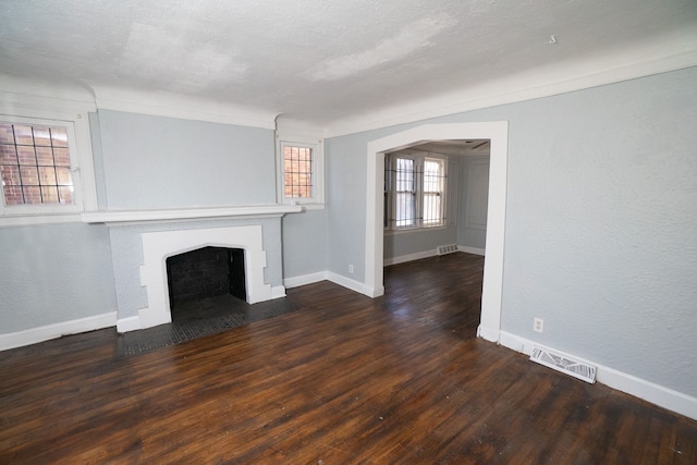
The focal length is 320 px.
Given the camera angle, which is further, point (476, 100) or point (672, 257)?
point (476, 100)

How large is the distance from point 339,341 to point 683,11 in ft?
10.9

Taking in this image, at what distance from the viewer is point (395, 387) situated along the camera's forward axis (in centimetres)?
246

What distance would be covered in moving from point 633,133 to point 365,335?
9.07 ft

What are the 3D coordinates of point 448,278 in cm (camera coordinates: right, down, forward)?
(168, 77, 537)

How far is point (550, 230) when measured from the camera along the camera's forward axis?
8.87ft

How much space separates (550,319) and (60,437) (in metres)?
3.68

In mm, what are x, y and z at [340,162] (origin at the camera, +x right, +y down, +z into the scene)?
(-123, -1047, 4777)

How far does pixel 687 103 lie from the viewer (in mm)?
2049

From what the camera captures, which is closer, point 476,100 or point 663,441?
point 663,441

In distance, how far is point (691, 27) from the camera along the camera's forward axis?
1898mm

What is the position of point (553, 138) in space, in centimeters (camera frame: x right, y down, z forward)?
(169, -77, 261)

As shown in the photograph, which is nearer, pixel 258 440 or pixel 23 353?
pixel 258 440

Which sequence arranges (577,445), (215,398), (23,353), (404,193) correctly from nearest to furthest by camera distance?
(577,445), (215,398), (23,353), (404,193)

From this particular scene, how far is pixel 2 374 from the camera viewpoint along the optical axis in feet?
8.64

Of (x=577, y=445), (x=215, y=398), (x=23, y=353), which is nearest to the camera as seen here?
(x=577, y=445)

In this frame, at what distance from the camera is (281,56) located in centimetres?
233

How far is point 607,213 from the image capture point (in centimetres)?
240

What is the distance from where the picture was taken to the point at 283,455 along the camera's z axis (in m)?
1.83

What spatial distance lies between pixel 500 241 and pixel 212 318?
3.24 m

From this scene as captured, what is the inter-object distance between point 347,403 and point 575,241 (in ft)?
7.20

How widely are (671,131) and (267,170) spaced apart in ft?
12.8

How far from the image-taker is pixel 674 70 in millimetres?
2082
